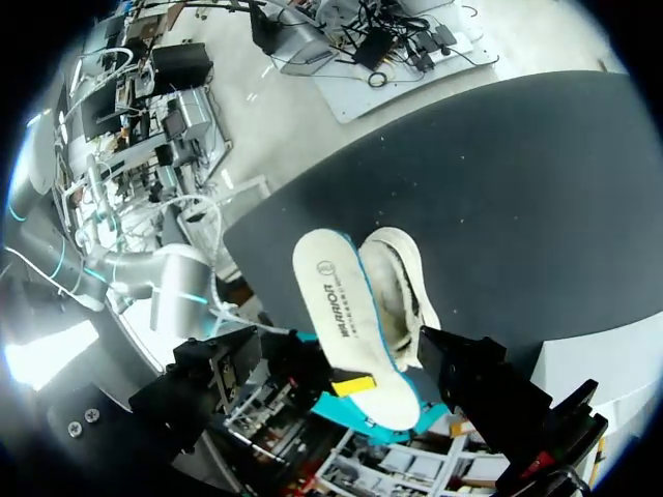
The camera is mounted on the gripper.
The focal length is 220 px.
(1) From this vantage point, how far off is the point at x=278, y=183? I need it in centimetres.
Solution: 140.5 cm.
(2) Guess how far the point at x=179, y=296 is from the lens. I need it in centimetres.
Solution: 25.3 cm.
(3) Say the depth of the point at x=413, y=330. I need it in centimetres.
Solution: 24.9 cm.
